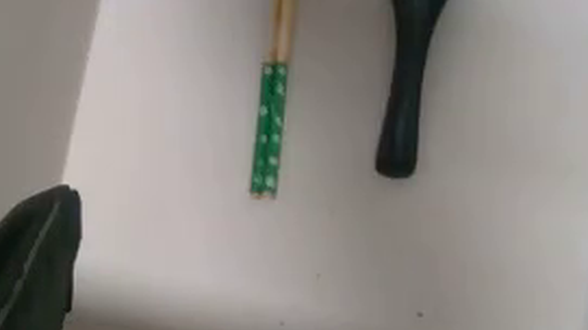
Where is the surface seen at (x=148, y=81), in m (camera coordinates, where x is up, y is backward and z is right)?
(0.047, -0.418, -0.084)

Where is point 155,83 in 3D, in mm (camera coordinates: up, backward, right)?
(46, -418, -80)

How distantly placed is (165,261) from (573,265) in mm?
226

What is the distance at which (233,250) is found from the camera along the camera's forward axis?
15.82 inches

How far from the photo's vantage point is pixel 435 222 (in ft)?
1.29

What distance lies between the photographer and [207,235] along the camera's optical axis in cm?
40.4

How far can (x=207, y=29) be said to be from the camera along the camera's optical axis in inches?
16.58

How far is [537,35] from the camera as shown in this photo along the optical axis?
0.40 meters

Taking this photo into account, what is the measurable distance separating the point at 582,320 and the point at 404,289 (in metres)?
0.10

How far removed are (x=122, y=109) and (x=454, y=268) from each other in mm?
209

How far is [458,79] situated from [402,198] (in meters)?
0.07

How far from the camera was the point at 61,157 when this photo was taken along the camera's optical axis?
0.41 metres

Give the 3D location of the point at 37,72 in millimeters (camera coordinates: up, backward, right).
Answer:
(46, -365, -129)

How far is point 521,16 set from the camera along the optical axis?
40.7cm

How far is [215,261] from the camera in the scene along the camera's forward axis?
1.317 ft

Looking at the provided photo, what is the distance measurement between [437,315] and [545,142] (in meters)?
0.11

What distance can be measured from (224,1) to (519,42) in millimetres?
170

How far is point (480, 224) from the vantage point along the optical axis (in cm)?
39.1
